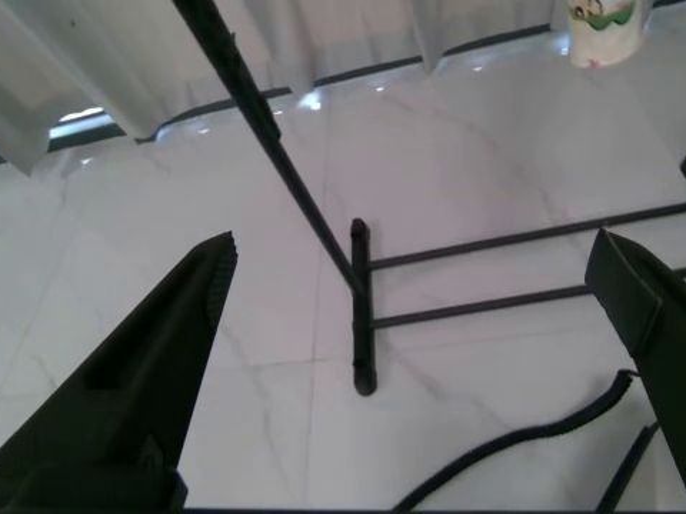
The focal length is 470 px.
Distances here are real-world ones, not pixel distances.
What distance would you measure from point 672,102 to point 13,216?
6.160ft

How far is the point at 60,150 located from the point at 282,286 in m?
1.086

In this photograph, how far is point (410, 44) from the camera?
1345 millimetres

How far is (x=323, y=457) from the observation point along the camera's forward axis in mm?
830

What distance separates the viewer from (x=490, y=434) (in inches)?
29.98

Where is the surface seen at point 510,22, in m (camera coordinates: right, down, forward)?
(0.474, -0.661, 1.266)

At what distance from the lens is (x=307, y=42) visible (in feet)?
4.429

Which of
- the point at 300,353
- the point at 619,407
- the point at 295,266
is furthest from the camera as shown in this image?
the point at 295,266

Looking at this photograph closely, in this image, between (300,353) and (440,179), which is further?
(440,179)

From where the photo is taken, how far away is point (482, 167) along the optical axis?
1.085m

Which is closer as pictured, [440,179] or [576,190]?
[576,190]

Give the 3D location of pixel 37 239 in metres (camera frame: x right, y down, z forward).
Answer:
(-0.891, -0.052, 1.418)

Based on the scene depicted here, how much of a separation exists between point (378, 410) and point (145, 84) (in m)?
1.211

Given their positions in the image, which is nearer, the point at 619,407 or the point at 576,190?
the point at 619,407

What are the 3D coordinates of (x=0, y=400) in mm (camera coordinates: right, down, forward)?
(-790, 334, 1123)

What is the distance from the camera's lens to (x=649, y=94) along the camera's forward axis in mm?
1051

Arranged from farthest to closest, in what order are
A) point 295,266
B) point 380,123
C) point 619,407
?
point 380,123 → point 295,266 → point 619,407

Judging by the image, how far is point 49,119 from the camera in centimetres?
154.6

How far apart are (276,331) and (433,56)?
0.895 m

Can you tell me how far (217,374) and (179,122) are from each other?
91.7 cm

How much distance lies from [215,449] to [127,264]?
58.8 centimetres

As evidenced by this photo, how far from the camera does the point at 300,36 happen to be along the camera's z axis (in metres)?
1.324

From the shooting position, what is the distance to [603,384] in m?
0.747
